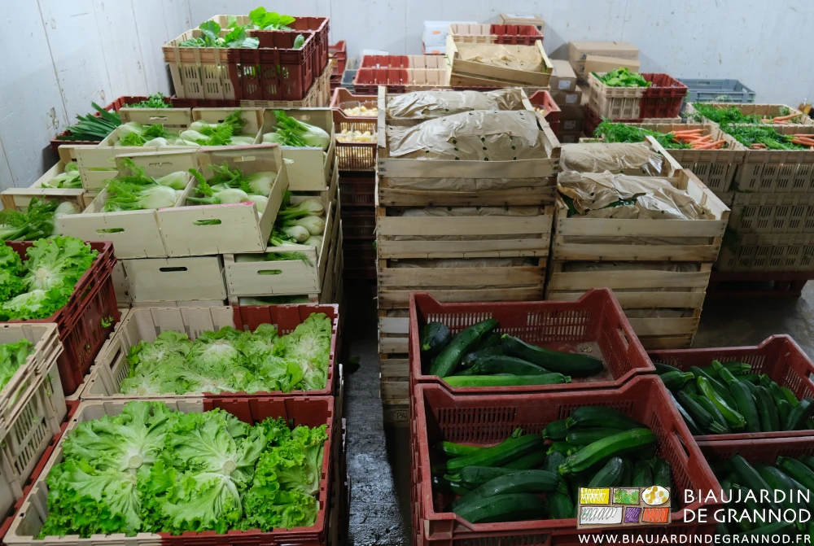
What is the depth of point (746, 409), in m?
1.788
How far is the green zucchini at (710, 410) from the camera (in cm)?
180.8
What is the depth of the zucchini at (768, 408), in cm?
180.4
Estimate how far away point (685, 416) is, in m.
1.786
